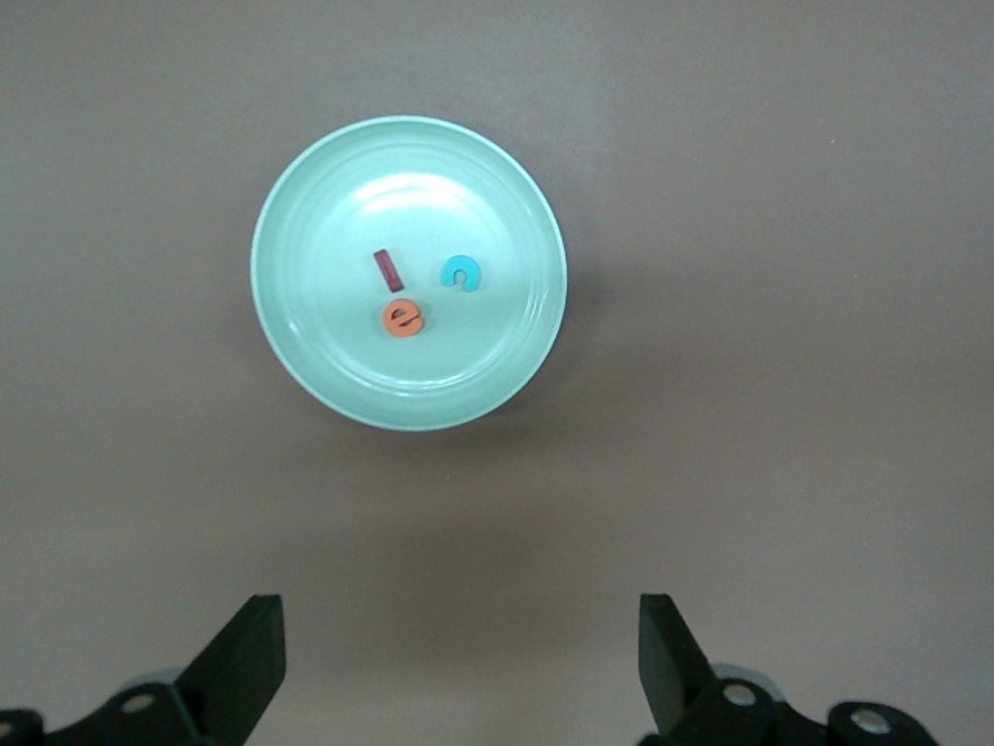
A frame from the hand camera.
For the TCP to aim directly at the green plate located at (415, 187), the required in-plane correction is 4.5 cm to the left and 16.5 cm up.
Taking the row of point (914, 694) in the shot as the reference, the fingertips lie above it.
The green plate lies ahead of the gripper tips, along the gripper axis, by 23.3 cm.
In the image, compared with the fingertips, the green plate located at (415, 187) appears higher.
